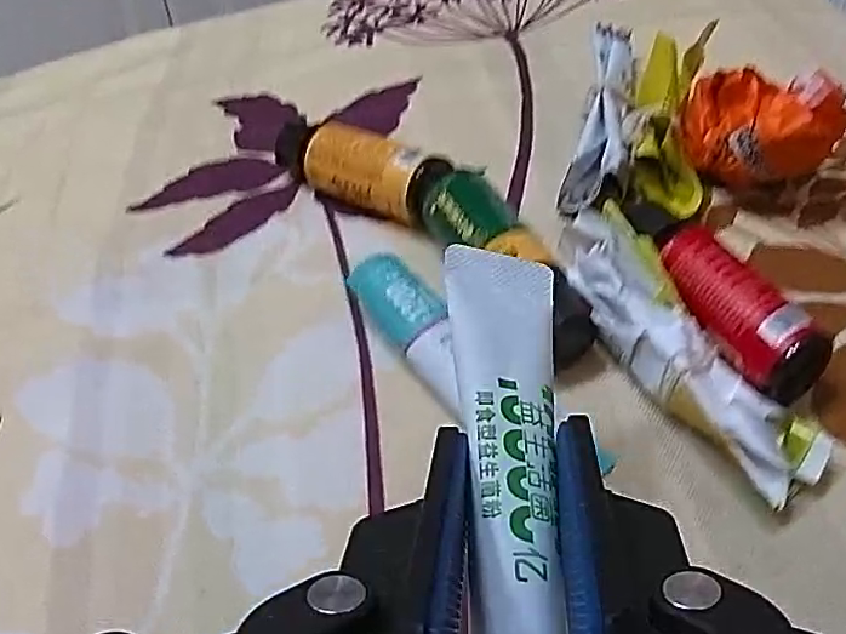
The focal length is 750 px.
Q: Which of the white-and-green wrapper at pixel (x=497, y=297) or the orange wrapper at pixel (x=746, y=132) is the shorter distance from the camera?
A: The white-and-green wrapper.
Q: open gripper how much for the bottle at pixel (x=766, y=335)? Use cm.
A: 2.0 cm.
